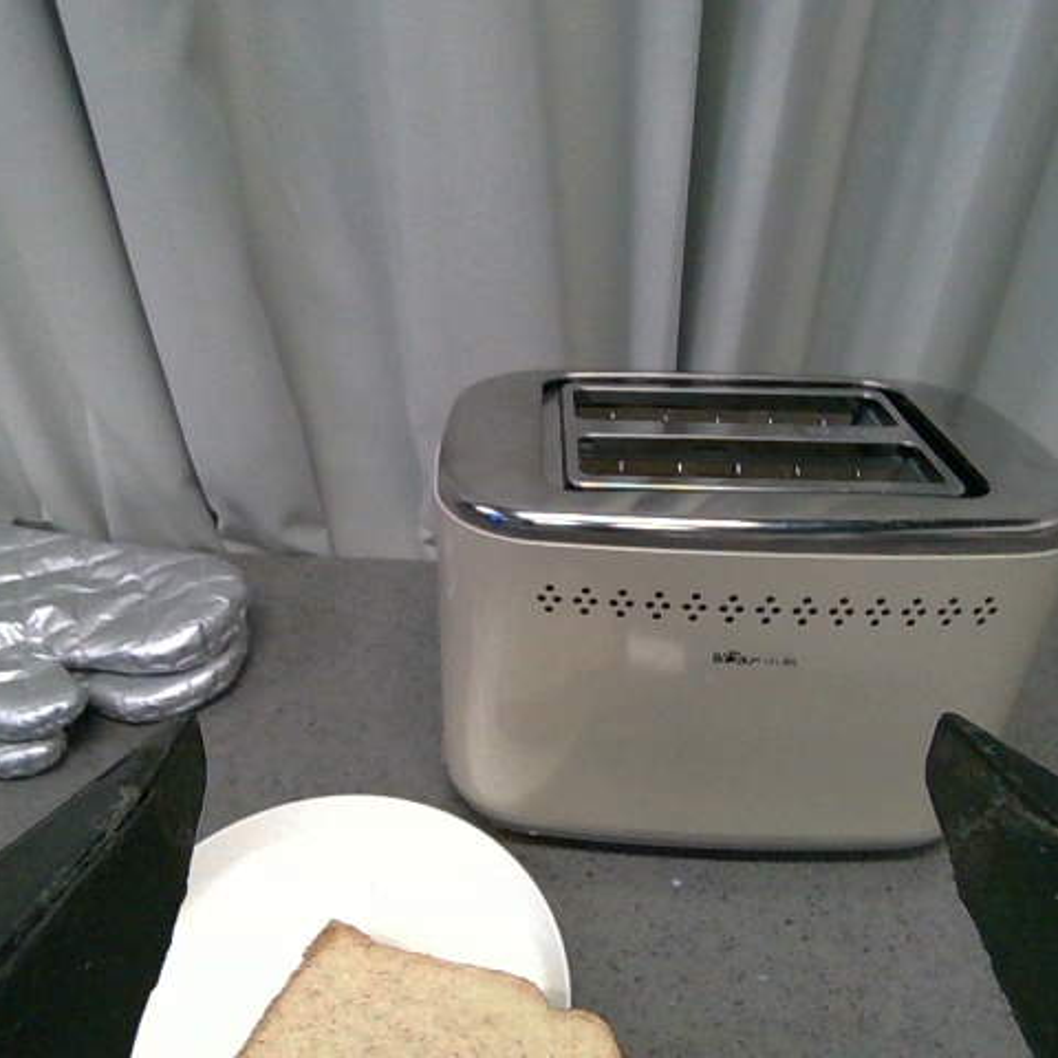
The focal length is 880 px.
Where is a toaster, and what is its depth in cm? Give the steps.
Location: (728, 589)
Endpoints: (440, 605), (1046, 620)
Size in the image = √((1046 - 440)² + (620 - 605)²) = 606 px
Actual size ≈ 23.1 cm
Distance from the camera = focal length · actual size / size in the image = 880 · 23.1 / 606 = 33.5 cm
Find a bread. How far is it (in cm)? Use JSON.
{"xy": [360, 997], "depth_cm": 32.2}
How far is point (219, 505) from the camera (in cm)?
59.9
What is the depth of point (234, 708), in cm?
48.9
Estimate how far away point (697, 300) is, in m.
0.547
